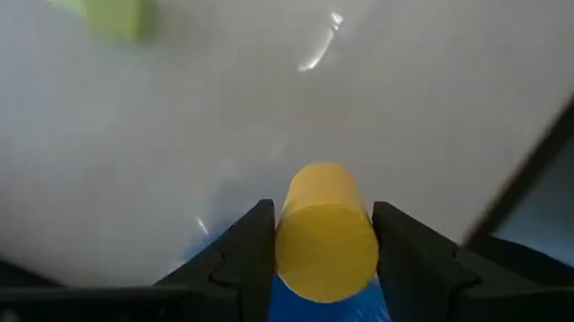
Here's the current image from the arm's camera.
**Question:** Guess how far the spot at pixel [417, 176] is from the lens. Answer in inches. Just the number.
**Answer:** 11.3

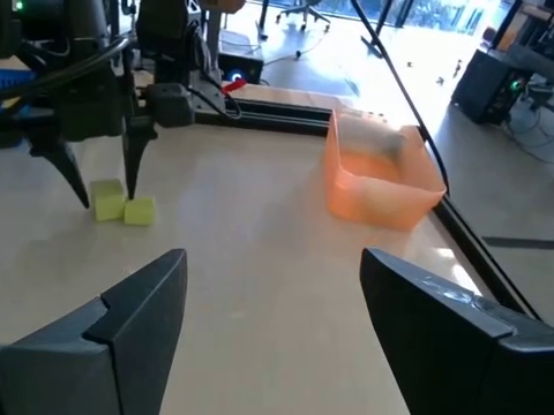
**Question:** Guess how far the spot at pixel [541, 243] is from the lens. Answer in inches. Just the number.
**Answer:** 78.1

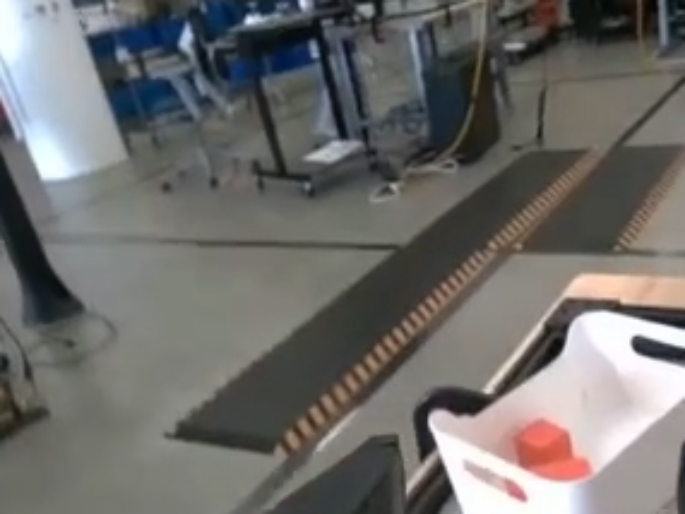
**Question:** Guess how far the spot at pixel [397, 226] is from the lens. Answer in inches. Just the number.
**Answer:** 153.8

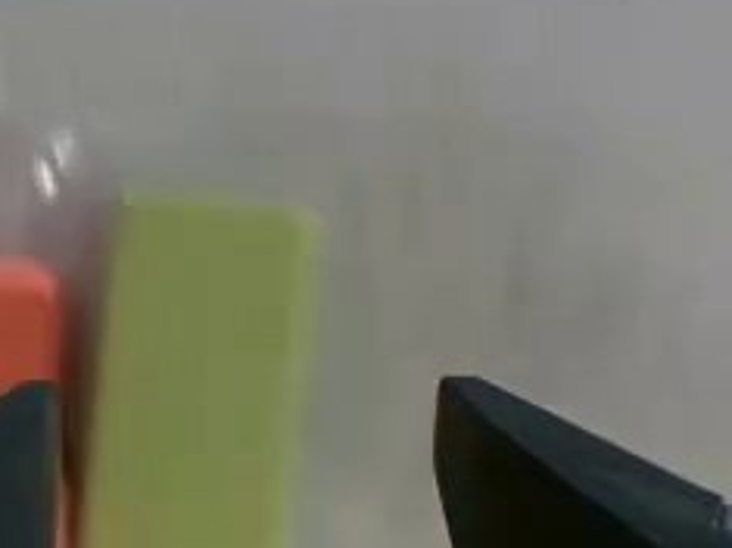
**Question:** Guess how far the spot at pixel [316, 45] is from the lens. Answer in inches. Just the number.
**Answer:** 6.2

